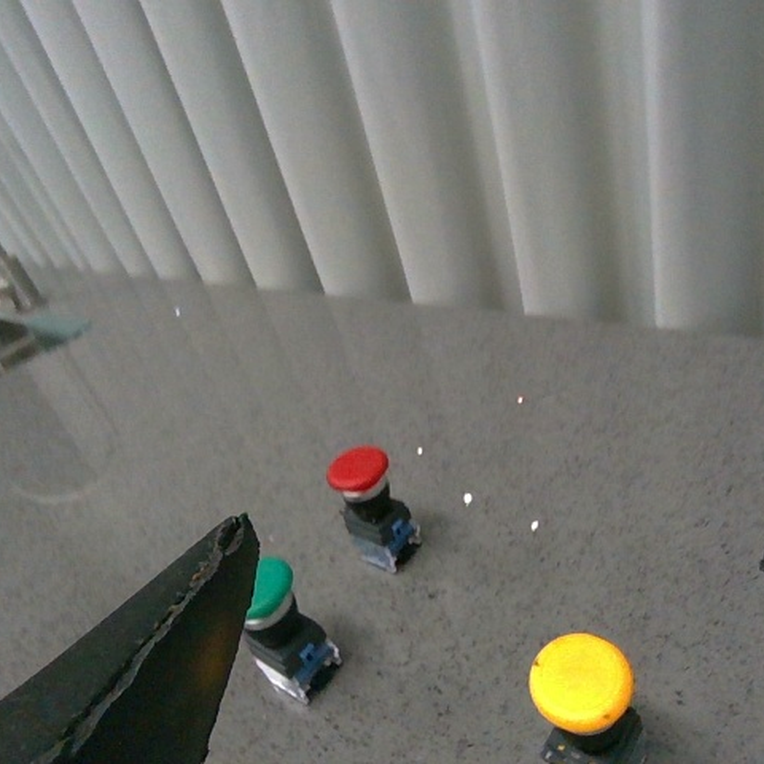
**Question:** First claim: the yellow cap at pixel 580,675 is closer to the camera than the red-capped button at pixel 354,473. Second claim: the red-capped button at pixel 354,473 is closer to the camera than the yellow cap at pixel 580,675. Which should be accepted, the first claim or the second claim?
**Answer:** the first claim

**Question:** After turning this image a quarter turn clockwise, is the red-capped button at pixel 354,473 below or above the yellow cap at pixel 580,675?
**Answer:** above

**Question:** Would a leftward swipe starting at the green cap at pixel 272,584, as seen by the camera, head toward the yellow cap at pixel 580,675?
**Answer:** no

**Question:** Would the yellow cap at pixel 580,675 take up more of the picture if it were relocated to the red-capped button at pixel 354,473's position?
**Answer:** no

